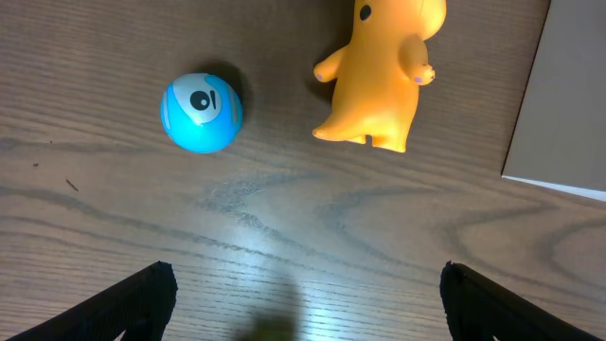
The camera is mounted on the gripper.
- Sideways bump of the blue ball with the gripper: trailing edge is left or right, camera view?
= right
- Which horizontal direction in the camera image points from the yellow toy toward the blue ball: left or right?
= left
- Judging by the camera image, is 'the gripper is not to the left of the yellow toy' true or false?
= false
